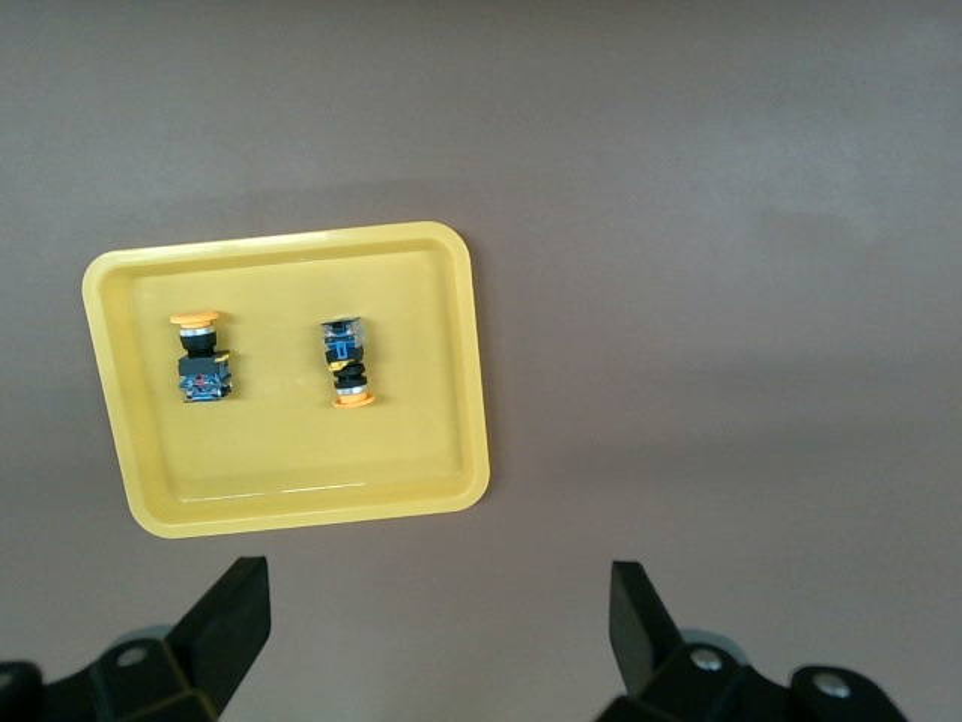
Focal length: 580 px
forward reach from fingertips to the tray near (287,442):
0.388 metres
left/right shift for the tray near (287,442):
left 0.174 metres
